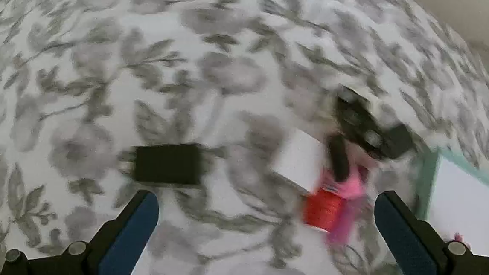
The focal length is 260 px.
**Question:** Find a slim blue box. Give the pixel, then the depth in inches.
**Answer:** Not visible

**Question:** Where in the image do you see a small black block, and how far from the camera (in inches)?
**Answer:** x=167, y=164, 6.9 in

**Question:** For my lab report, what is the width of the white box at pixel x=299, y=163 (inches)?
**Answer:** 1.6

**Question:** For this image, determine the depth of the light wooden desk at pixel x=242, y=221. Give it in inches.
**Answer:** Not in frame

